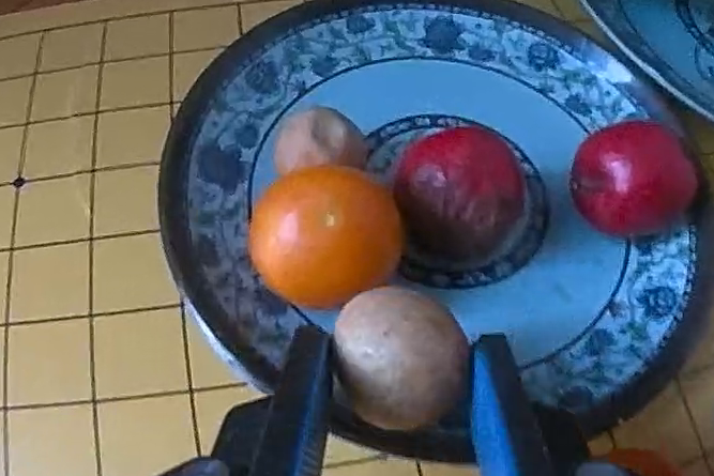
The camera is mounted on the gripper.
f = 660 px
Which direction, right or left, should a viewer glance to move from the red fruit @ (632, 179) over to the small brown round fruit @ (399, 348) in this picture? left
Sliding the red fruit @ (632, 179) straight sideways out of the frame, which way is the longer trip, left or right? left
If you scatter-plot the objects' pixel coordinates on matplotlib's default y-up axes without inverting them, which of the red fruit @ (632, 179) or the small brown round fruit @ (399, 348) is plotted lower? the red fruit
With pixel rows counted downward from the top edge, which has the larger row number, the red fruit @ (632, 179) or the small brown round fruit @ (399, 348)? the small brown round fruit
